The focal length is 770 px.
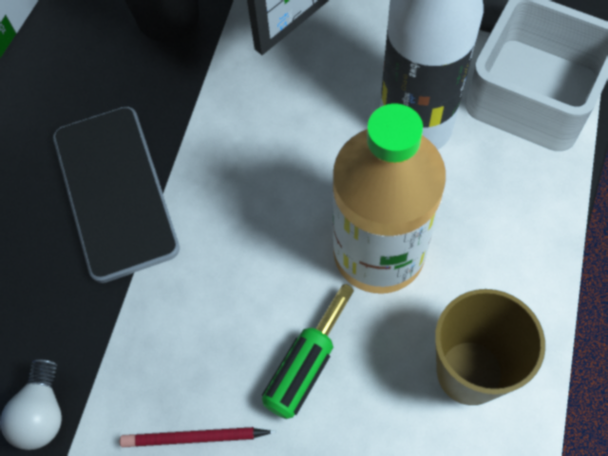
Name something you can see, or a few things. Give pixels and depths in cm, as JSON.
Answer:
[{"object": "screwdriver", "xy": [304, 362], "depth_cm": 51.7}, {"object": "bin", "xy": [544, 66], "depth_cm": 63.8}, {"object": "pen", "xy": [192, 436], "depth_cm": 51.6}, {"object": "bottle", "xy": [386, 200], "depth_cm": 44.7}]

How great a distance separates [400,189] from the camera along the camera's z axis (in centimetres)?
44.3

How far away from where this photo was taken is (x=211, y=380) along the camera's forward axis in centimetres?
54.0

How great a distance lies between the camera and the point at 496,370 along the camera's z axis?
53.1 cm

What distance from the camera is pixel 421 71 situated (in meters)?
0.51

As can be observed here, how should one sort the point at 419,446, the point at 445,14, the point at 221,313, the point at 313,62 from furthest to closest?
the point at 313,62 → the point at 221,313 → the point at 419,446 → the point at 445,14

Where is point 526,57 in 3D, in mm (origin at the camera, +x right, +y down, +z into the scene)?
(185, -141, 642)

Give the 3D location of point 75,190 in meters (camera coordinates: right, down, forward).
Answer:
(-0.177, -0.029, 0.599)

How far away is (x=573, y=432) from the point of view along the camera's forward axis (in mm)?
1129

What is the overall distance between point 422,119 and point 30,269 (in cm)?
31.2

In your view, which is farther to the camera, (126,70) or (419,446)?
(126,70)

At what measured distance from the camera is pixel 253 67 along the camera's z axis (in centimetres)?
65.2

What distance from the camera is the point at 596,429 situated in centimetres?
113.0

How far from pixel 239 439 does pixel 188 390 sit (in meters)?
0.05

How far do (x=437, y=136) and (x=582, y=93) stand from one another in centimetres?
13.4

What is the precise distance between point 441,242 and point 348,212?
0.14m

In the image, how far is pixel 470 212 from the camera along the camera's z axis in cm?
58.8

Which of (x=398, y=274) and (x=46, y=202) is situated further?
(x=46, y=202)
